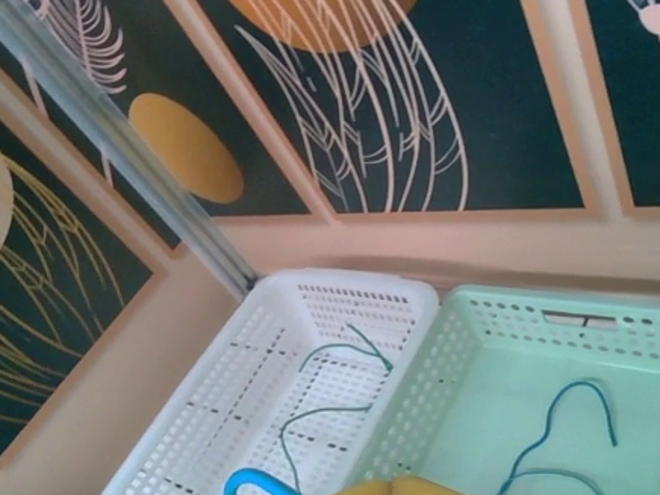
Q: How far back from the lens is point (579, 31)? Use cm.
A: 41.9 centimeters.
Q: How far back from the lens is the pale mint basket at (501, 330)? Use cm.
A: 58.3 centimeters.
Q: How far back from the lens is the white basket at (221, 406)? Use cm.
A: 68.4 centimeters.
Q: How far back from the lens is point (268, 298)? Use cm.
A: 72.1 centimeters.
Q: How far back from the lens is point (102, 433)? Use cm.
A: 82.6 centimeters.
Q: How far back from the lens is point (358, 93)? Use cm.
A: 57.3 centimeters.
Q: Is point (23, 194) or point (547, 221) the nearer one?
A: Point (547, 221).
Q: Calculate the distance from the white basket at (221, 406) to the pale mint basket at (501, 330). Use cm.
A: 32.7 centimeters.
